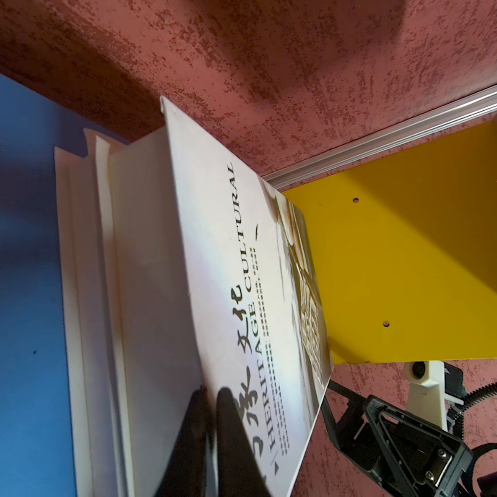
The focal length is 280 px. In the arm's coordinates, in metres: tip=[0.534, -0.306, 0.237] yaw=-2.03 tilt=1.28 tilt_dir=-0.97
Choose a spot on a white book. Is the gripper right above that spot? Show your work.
White book: at (214, 319)
Where the gripper would land: (152, 405)
Error right in the picture ≈ -0.002 m
Error up in the picture ≈ 0.026 m
Picture right, in the arm's axes = (cos(yaw), sin(yaw)) = (cos(-2.03), sin(-2.03)) = (-0.443, -0.896)
Picture up, in the arm's axes = (-sin(yaw), cos(yaw)) = (0.896, -0.443)
Move = error right · picture right + error up · picture up = -0.002 · (-0.443, -0.896) + 0.026 · (0.896, -0.443) = (0.024, -0.010) m
Target = tip + move = (0.534, -0.306) + (0.024, -0.010) = (0.558, -0.316) m
Distance to move = √(0.024² + (-0.010)²) = 0.026 m
Lined up (within 0.02 m)? 0.026 ≥ 0.02, so no
